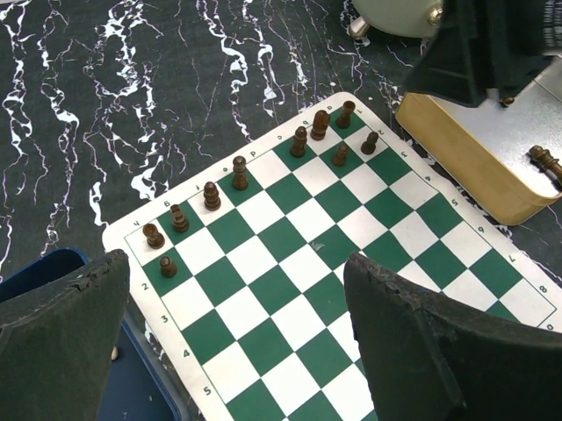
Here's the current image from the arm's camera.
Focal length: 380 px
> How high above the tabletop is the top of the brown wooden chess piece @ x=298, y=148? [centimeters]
It reaches 3.9 cm.
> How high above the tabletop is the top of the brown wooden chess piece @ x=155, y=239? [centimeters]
It reaches 3.0 cm.
